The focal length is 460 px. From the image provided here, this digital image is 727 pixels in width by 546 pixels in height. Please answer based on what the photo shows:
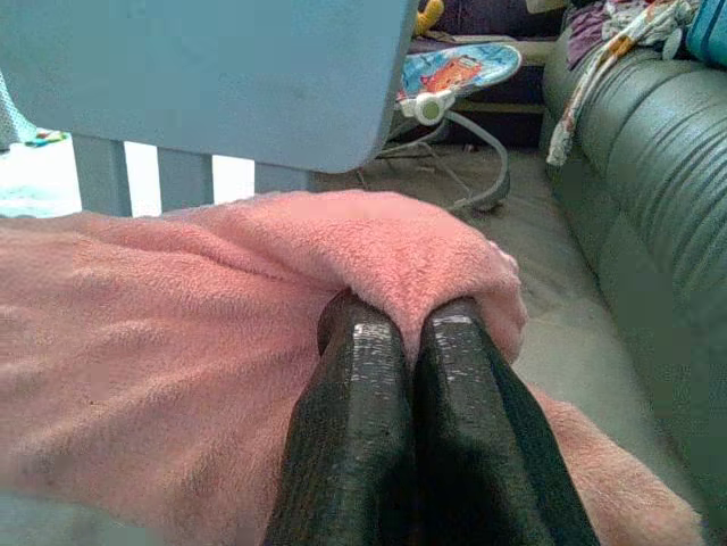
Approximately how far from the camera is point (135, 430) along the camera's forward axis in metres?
0.094

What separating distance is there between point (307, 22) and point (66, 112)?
0.233m

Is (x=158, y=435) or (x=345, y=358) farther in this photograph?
(x=158, y=435)

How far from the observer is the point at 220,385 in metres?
0.100

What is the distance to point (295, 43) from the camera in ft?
0.991

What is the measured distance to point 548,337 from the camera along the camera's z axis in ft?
2.771

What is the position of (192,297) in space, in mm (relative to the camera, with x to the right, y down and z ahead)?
(-41, 6, 110)

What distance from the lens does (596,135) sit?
2.636ft

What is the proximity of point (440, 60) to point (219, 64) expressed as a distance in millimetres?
1095

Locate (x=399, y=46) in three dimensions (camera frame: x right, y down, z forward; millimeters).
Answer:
(21, -142, 288)

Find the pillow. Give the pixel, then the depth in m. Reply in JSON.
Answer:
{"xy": [169, 341], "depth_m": 0.106}

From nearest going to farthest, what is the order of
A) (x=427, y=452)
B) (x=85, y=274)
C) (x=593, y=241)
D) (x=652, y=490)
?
(x=427, y=452) < (x=652, y=490) < (x=85, y=274) < (x=593, y=241)

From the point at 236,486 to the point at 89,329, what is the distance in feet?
0.182

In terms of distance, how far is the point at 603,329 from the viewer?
85.6 centimetres

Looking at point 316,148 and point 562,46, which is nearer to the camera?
point 316,148

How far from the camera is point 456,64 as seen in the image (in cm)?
123.5

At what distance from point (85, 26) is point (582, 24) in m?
1.029

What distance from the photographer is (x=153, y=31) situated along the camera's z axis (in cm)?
32.8
